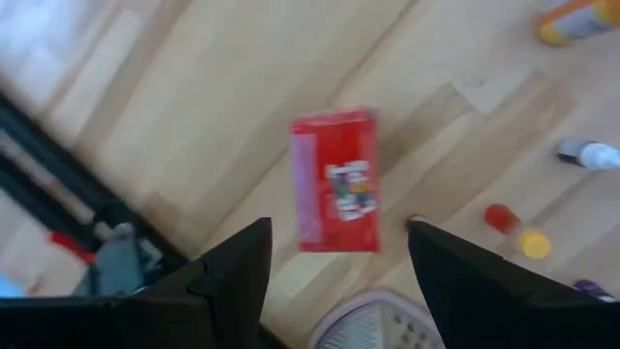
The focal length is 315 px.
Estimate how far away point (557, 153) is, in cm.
23.8
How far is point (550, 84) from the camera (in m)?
0.229
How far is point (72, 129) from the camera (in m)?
0.303
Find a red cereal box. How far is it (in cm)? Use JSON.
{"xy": [334, 179], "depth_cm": 14.6}
